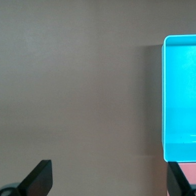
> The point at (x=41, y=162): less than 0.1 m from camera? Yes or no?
No
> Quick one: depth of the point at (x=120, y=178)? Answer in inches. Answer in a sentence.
The camera sees the point at (x=120, y=178) at a depth of 24.5 in.
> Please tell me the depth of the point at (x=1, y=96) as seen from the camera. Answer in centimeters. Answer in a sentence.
Looking through the camera, the point at (x=1, y=96) is about 64.9 cm away.
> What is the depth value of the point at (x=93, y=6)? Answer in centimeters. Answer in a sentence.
From the lens, the point at (x=93, y=6) is about 55.8 cm away.
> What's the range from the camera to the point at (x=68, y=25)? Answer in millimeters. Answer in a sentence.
The z-distance from the camera to the point at (x=68, y=25) is 578 mm.
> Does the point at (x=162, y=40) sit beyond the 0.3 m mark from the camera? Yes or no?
Yes
